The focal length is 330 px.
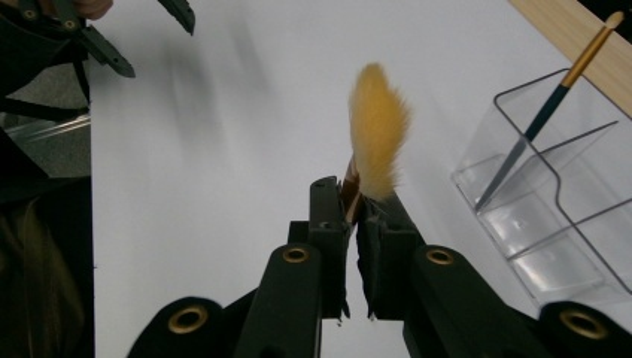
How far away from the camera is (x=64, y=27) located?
237mm

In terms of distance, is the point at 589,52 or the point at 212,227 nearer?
the point at 589,52

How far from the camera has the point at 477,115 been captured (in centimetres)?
31.7

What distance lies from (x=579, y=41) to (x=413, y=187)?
29.7cm

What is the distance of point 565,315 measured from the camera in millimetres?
56

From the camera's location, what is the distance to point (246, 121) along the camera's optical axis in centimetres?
34.0

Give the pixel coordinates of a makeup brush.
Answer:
(377, 134)

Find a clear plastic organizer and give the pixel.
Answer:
[556, 217]

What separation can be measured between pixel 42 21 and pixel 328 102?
24.2 cm

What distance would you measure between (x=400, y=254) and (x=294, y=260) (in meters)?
0.025

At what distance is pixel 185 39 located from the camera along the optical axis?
1.336 feet

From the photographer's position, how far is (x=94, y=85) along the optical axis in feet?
1.258

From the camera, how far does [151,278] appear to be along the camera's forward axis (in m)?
0.273

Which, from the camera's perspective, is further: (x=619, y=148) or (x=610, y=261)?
(x=610, y=261)

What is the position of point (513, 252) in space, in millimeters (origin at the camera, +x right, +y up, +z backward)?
(149, -56, -243)

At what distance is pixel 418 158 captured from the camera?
0.987 ft

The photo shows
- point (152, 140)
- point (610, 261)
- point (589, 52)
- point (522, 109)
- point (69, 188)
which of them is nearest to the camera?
point (589, 52)

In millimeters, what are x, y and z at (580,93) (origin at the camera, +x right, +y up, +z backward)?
(182, 59, -221)

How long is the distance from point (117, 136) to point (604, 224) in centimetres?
45.6
